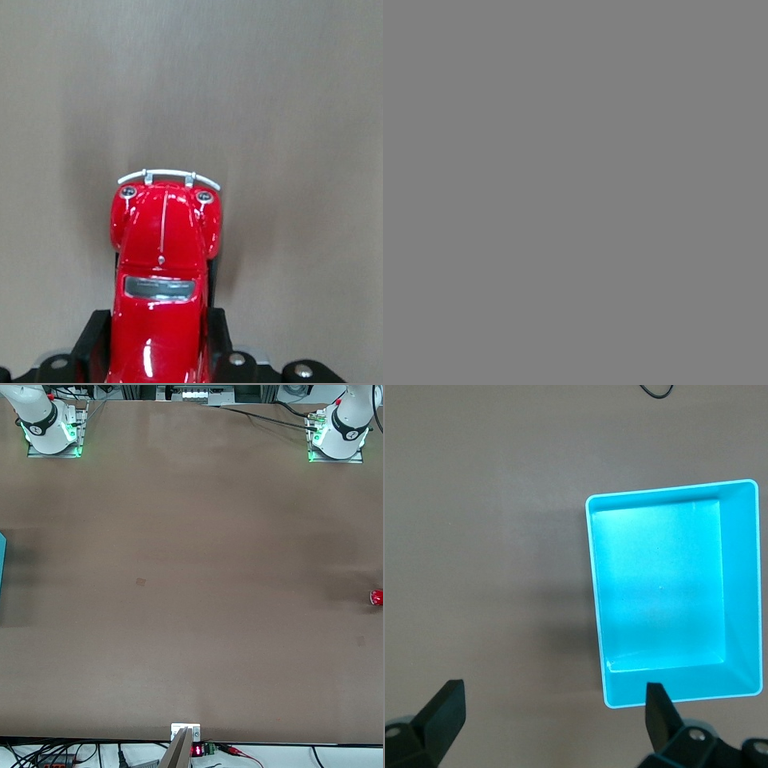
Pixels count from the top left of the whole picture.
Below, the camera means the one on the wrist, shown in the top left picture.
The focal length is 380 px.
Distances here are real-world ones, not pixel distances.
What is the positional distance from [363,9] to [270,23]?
0.039 m

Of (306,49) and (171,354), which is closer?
(171,354)

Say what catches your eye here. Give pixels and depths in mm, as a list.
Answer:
- toy (160, 280): 132 mm

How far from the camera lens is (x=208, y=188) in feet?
0.494

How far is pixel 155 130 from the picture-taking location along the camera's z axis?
16.0 cm

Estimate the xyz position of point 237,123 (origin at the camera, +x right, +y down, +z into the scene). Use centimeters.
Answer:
(2.0, -2.9, 16.0)

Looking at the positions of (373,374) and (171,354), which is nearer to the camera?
(171,354)

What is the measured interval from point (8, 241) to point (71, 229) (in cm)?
3.0

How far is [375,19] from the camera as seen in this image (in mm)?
155

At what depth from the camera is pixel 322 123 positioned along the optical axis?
0.526ft

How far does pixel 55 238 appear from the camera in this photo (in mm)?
167

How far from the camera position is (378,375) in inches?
6.93

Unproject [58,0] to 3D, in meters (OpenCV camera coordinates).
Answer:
(-0.056, -0.080, 0.153)

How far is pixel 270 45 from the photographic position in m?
0.156

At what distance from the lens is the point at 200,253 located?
13.6 cm

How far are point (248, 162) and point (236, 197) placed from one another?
0.052 ft

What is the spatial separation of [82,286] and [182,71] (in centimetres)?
10.6
